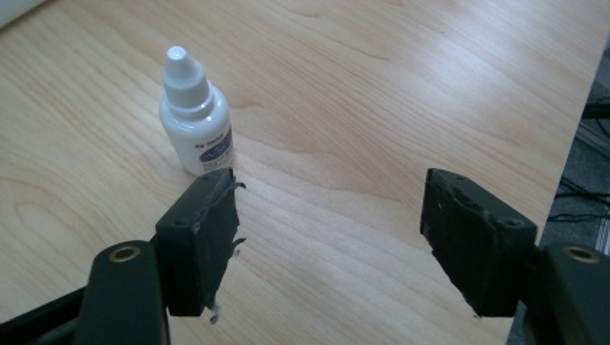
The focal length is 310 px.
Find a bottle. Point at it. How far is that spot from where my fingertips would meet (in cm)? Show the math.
Where the fingertips would meet: at (329, 190), depth ≈ 11.2 cm
Bottle: at (196, 121), depth ≈ 13.3 cm
Forward = object depth − fingertip depth = 13.3 − 11.2 = 2.1 cm
Right of the fingertips ≈ -5.5 cm
Down from the fingertips ≈ -2.8 cm
Total distance = √(forward² + right² + down²) = √(2.1² + (-5.5)² + (-2.8)²) = 6.5 cm
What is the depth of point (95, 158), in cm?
17.4
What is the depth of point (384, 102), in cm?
21.9
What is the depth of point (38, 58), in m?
0.192
